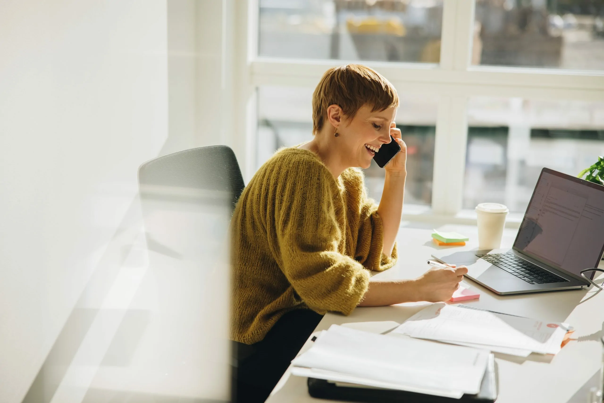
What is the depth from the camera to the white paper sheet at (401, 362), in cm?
94.9
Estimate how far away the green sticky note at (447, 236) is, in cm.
179.3
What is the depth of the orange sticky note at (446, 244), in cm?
179.1
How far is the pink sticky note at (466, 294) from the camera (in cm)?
132.4
